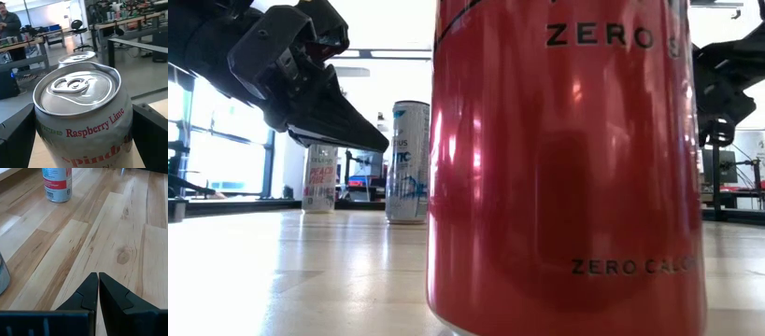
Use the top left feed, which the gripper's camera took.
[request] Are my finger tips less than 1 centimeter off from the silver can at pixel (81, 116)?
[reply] No.
